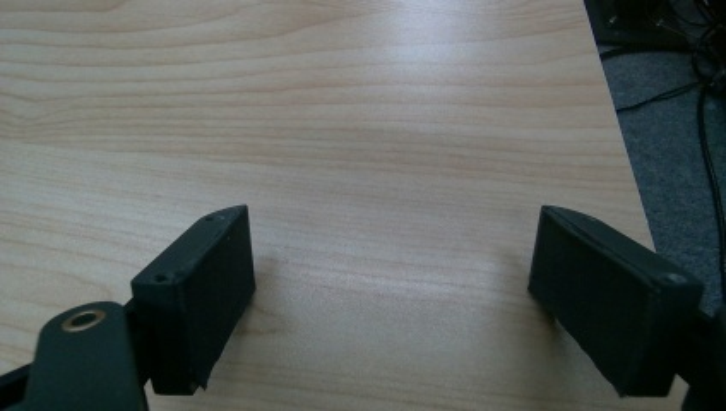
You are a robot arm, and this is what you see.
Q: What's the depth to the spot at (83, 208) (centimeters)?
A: 11.5 cm
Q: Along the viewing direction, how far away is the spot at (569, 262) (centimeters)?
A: 7.7 cm
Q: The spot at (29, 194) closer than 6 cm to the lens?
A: no
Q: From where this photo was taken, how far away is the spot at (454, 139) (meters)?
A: 0.127 m
